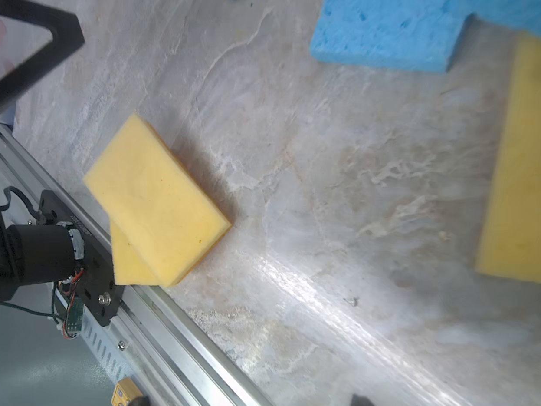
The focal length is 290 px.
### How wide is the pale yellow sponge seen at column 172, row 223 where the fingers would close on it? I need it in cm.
7.1cm.

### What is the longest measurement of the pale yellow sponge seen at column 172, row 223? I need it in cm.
11.5cm.

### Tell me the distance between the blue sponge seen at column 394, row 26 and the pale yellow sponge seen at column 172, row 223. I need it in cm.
17.7cm.

